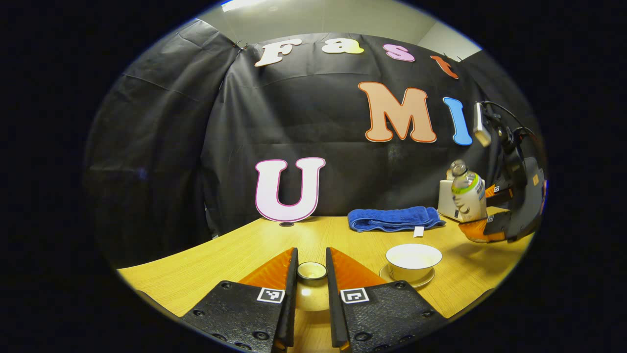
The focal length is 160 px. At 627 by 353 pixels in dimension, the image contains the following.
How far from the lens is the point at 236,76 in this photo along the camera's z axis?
0.654 m

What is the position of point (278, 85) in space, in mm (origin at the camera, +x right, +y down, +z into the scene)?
(-175, -548, 677)

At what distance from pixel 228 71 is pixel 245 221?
98.4cm

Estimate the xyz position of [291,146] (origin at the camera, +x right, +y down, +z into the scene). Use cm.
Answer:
(-9.2, -15.9, 67.9)

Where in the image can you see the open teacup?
(414,258)

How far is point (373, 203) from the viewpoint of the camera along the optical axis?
0.627 meters

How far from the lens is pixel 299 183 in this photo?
67.1 centimetres

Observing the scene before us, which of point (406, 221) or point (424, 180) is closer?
point (406, 221)

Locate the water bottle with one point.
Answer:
[468, 193]

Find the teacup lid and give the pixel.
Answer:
[312, 271]

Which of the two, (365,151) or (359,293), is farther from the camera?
(365,151)

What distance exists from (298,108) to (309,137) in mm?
178

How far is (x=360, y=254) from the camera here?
28.8 cm

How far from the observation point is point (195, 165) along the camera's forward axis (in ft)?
1.789

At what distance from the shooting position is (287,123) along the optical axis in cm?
68.1

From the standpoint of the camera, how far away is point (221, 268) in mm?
198

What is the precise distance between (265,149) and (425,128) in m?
0.769

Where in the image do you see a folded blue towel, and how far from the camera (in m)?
(394, 218), 0.457 m

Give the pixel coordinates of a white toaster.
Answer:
[446,203]

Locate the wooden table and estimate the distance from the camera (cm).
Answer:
(254, 245), 32.7 cm

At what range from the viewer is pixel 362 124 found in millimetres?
609

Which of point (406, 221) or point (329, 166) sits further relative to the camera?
point (329, 166)

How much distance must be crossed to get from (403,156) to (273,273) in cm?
67.3
